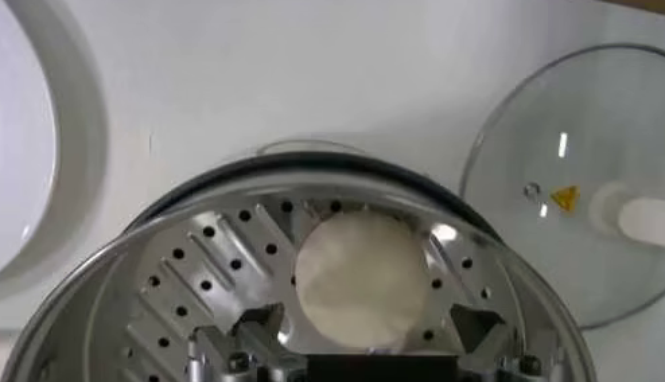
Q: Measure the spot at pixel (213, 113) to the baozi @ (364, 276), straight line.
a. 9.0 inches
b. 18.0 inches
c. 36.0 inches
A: a.
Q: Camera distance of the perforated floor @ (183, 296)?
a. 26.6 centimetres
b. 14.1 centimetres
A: a.
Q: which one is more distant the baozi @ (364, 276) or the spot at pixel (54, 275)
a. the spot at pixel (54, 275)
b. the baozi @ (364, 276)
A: a.
